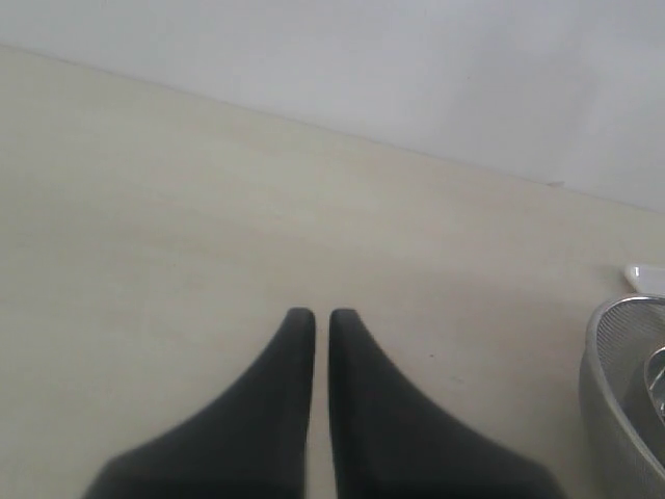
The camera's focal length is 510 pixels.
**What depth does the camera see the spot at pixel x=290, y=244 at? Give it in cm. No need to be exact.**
Around 45 cm.

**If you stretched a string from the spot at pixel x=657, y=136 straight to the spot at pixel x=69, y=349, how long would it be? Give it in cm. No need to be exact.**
Around 72 cm.

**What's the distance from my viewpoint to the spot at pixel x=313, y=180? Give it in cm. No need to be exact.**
Around 56 cm.

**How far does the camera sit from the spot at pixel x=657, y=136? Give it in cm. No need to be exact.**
Around 68 cm.

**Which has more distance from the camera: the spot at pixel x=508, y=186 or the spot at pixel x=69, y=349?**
The spot at pixel x=508, y=186.

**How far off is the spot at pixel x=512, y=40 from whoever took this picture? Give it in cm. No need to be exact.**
Around 61 cm.

